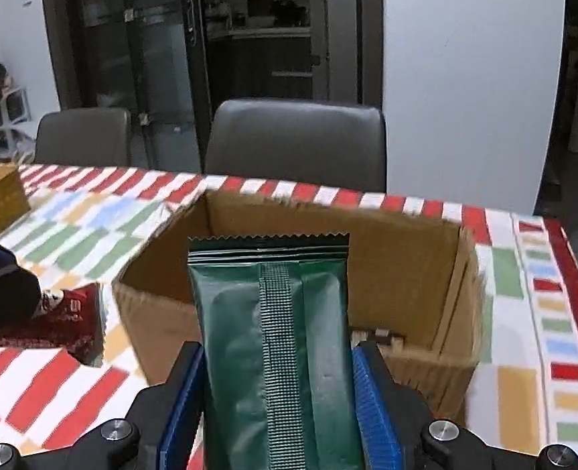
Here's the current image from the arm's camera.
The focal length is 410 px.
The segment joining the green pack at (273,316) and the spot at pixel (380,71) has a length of 1.32 metres.
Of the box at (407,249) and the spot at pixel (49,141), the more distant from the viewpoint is the spot at pixel (49,141).
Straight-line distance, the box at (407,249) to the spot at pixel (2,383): 0.44 metres.
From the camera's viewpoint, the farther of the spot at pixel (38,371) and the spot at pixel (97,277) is the spot at pixel (97,277).
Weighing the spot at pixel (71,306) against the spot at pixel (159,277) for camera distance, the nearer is the spot at pixel (71,306).
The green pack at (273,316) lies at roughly 0.12 metres from the camera.
